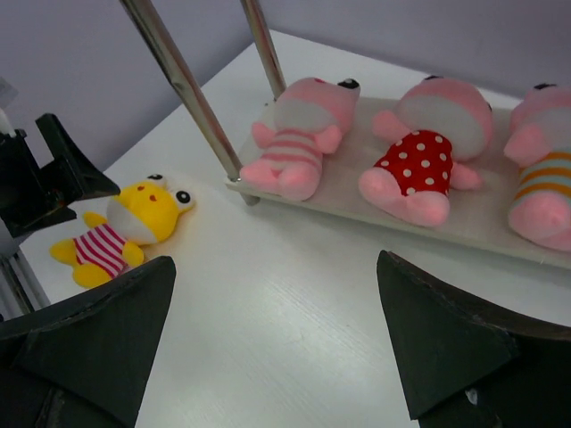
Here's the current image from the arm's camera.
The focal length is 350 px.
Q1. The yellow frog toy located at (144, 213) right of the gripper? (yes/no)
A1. no

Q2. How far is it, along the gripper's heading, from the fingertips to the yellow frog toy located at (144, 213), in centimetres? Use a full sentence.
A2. Only counting the approach direction, the yellow frog toy located at (144, 213) is forward of the fingertip plane by 25.1 cm.

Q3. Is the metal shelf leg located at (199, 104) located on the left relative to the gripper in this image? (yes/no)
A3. yes

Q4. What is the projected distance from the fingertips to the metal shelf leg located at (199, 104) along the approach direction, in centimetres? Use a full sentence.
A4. Only counting the approach direction, the metal shelf leg located at (199, 104) is forward of the fingertip plane by 26.4 cm.

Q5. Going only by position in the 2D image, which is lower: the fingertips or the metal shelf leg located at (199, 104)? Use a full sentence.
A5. The fingertips are lower in the 2D image.

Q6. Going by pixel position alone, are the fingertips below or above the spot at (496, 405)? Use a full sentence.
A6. In the image, the fingertips are above the spot at (496, 405).

